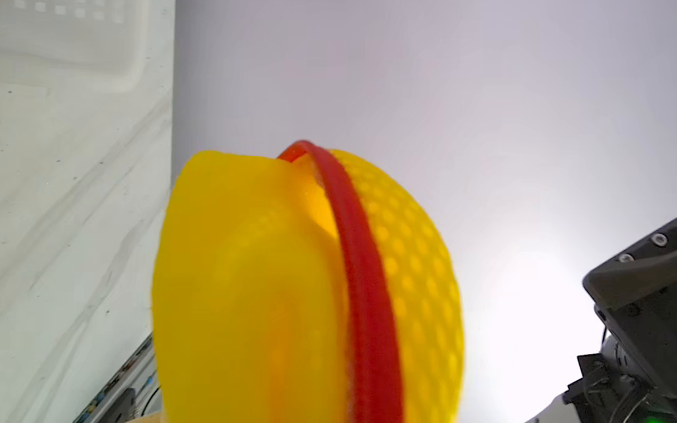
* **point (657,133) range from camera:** 68.1 cm.
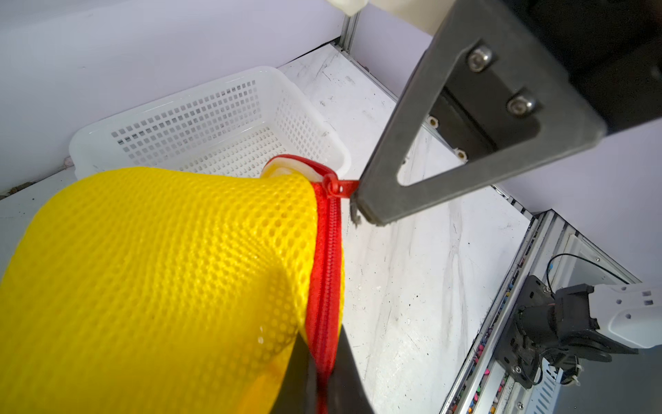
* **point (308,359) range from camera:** 7.0 cm.
